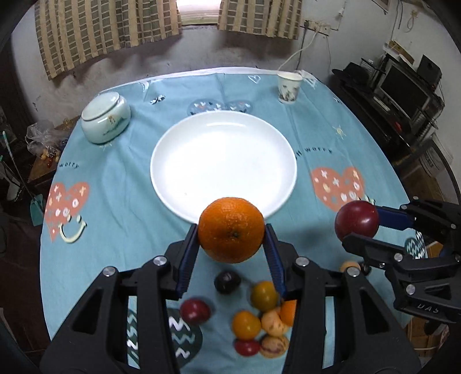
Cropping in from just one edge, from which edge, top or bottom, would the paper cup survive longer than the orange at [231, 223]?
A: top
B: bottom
B
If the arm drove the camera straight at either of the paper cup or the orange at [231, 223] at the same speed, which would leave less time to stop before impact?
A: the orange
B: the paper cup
A
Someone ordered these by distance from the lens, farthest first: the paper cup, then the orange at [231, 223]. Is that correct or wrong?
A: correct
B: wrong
A
